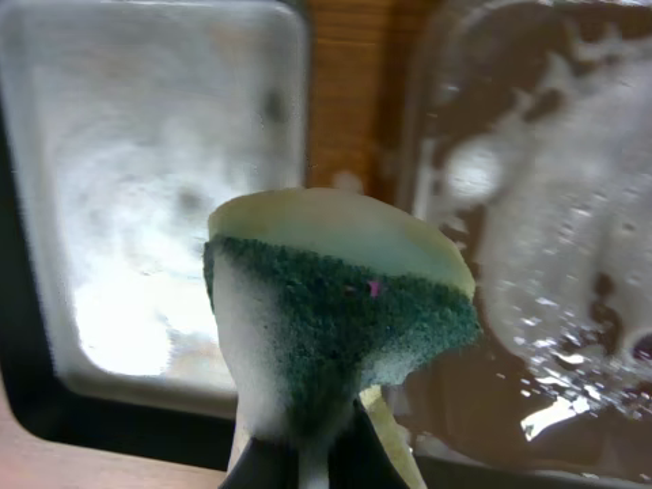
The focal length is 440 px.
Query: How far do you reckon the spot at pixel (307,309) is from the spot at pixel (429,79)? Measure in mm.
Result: 170 mm.
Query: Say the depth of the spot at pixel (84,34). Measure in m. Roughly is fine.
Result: 0.22 m.
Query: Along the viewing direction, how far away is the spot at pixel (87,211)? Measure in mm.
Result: 259 mm.
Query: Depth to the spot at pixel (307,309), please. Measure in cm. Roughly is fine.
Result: 8 cm.
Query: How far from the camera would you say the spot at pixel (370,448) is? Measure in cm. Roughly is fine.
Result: 6 cm.
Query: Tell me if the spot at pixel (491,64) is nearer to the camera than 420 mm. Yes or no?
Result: Yes.
